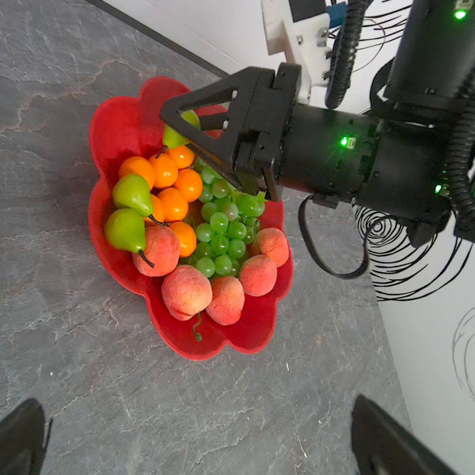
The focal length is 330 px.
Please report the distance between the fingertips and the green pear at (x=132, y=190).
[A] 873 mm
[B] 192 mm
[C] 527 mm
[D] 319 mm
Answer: B
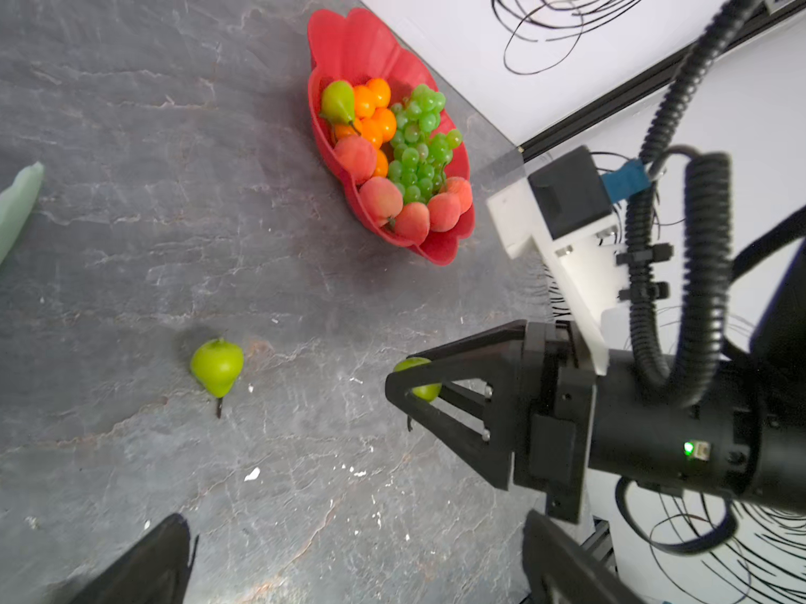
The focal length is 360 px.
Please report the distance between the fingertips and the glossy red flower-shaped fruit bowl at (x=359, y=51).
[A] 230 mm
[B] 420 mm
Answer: B
